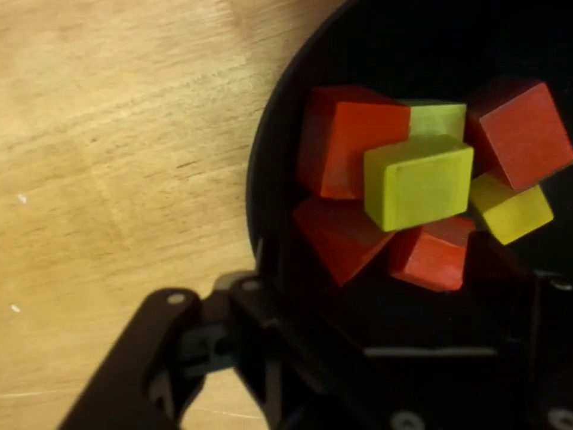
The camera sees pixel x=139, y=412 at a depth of 0.078 metres.
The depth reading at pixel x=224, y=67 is 0.207 metres.
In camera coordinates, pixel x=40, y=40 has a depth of 0.209 metres.
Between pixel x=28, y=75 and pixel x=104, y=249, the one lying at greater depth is pixel x=104, y=249.
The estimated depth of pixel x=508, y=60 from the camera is 0.190 metres.
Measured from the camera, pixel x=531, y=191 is 0.195 metres away.
